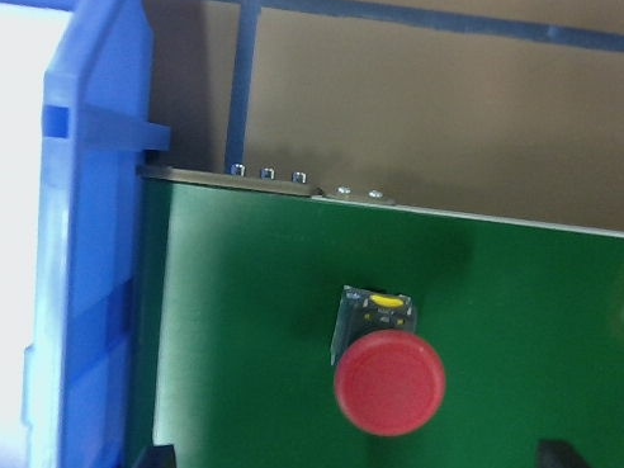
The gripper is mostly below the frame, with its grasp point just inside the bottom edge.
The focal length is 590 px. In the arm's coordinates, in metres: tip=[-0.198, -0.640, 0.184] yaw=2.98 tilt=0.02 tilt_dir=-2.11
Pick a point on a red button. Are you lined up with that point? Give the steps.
Red button: pixel (391, 376)
Spot straight below the gripper: (337, 374)
Offset right in the image ≈ 0.020 m
Offset up in the image ≈ -0.001 m
Image right, in the arm's axes = (cos(yaw), sin(yaw)) = (cos(2.98), sin(2.98)) = (-0.987, 0.161)
Image up, in the arm's axes = (-sin(yaw), cos(yaw)) = (-0.161, -0.987)
Move = offset right × image right + offset up × image up = 0.020 × (-0.987, 0.161) + (-0.001) × (-0.161, -0.987) = (-0.020, 0.004) m
Goal = tip + move = (-0.198, -0.640) + (-0.020, 0.004) = (-0.218, -0.636) m
Length of the move = √((-0.020)² + 0.004²) = 0.02040 m
Lined up (within 0.02 m)? 0.02040 ≥ 0.02, so no
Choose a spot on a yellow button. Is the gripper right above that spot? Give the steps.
Yellow button: pixel (384, 301)
Spot straight below the gripper: (337, 374)
Offset right in the image ≈ 0.024 m
Offset up in the image ≈ 0.022 m
Image right, in the arm's axes = (cos(yaw), sin(yaw)) = (cos(2.98), sin(2.98)) = (-0.987, 0.161)
Image up, in the arm's axes = (-sin(yaw), cos(yaw)) = (-0.161, -0.987)
Move = offset right × image right + offset up × image up = 0.024 × (-0.987, 0.161) + 0.022 × (-0.161, -0.987) = (-0.027, -0.018) m
Goal = tip + move = (-0.198, -0.640) + (-0.027, -0.018) = (-0.225, -0.658) m
Length of the move = √((-0.027)² + (-0.018)²) = 0.032 m
Lined up (within 0.02 m)? 0.032 ≥ 0.02, so no
